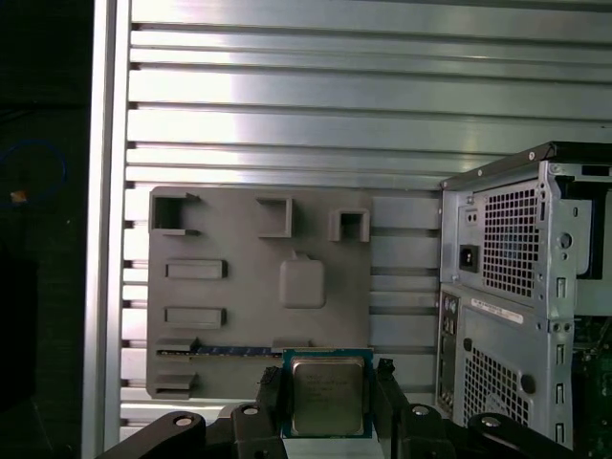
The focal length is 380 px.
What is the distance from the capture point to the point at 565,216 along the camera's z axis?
8.40 inches

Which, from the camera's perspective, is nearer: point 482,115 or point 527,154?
point 527,154

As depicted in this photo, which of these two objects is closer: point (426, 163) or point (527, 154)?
point (527, 154)

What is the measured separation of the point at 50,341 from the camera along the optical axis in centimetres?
121.4

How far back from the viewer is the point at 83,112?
1207mm

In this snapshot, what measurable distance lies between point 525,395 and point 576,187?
12.8 centimetres

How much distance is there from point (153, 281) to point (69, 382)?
113.4 cm

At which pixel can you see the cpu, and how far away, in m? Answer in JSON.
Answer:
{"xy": [327, 394], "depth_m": 0.153}

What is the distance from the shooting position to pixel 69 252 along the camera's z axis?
1.21 metres

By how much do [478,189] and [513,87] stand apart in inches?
5.51

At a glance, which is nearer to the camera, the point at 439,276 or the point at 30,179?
the point at 439,276

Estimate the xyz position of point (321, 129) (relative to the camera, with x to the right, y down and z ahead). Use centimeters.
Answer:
(1.7, -10.6, 38.3)

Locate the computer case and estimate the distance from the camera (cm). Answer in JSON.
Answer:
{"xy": [515, 305], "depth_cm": 25.4}

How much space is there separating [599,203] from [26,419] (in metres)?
1.61

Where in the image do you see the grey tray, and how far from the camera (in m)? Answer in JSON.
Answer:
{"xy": [248, 288], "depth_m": 0.375}

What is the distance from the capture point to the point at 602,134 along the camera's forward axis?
0.39 metres

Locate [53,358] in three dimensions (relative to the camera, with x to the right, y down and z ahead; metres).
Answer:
(-0.816, 0.400, 1.215)

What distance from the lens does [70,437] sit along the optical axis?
122.9cm

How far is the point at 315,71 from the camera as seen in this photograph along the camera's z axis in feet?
1.26

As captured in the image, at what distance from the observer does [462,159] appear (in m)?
0.39
